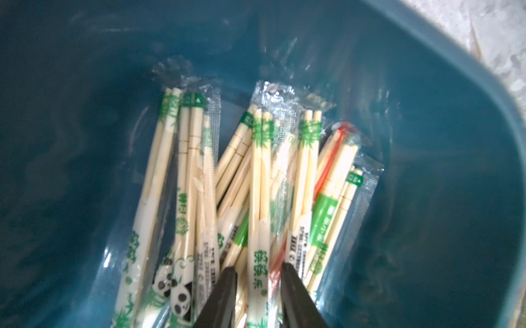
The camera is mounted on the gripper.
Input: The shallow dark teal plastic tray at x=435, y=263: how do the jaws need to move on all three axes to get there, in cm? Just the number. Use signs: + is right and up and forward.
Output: [+7.7, +1.7, -0.9]
